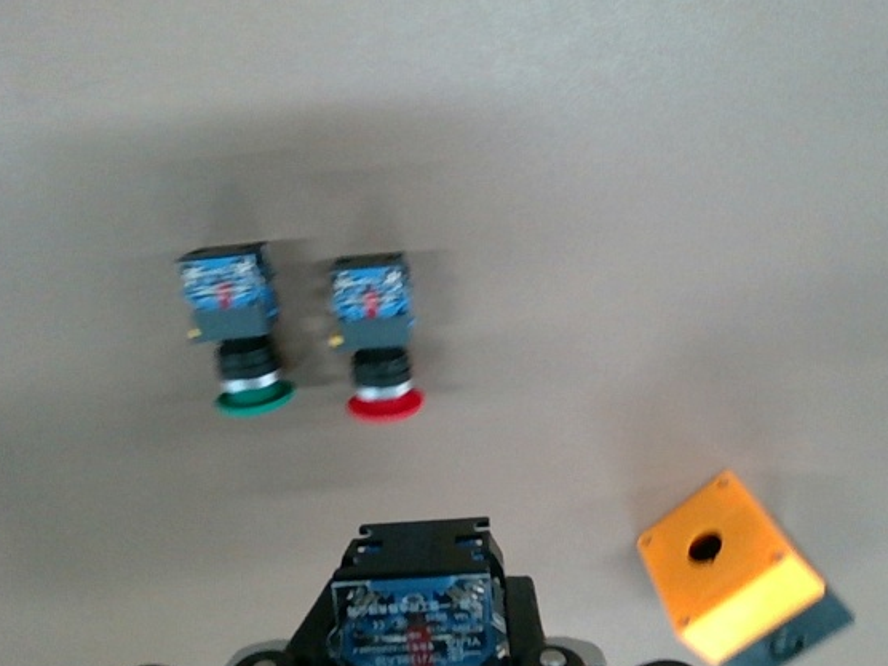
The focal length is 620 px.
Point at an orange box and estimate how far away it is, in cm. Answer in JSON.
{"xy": [732, 578], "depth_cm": 31.7}
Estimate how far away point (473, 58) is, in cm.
26.4
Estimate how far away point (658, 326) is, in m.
0.324
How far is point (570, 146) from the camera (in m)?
0.282
